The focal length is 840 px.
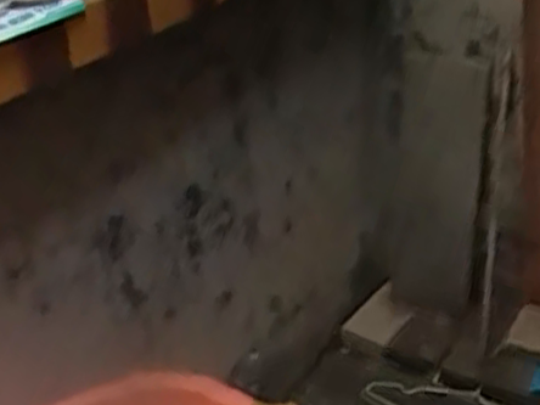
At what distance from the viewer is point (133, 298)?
1362 mm

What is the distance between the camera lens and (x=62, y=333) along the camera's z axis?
121.6 cm

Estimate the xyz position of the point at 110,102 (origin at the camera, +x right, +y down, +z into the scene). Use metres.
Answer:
(-0.243, -0.152, 1.272)

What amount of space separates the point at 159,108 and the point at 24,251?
0.33 metres

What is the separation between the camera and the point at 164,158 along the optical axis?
143.4 cm

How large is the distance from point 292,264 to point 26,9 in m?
0.98

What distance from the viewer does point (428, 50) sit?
6.568 feet

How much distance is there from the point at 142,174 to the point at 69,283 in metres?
0.23

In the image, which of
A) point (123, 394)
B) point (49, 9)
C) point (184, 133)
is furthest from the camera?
point (184, 133)

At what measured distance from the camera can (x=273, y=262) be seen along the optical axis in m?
1.88

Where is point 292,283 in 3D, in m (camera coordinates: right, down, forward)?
(0.050, 0.181, 1.904)

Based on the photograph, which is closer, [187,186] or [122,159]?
[122,159]

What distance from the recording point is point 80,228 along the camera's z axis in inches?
50.69

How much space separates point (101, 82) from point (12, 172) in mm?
191

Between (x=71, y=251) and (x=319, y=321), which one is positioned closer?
(x=71, y=251)

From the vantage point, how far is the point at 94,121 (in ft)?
4.12

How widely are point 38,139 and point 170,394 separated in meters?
0.40

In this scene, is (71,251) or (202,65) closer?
(71,251)

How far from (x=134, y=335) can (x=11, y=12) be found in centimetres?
59.8

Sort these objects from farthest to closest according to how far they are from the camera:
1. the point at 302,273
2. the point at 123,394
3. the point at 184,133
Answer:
the point at 302,273, the point at 184,133, the point at 123,394

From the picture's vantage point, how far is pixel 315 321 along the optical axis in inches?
76.56

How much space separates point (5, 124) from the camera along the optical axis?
110.4 centimetres

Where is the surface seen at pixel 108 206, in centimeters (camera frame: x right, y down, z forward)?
(-25.2, 0.5, 131.8)
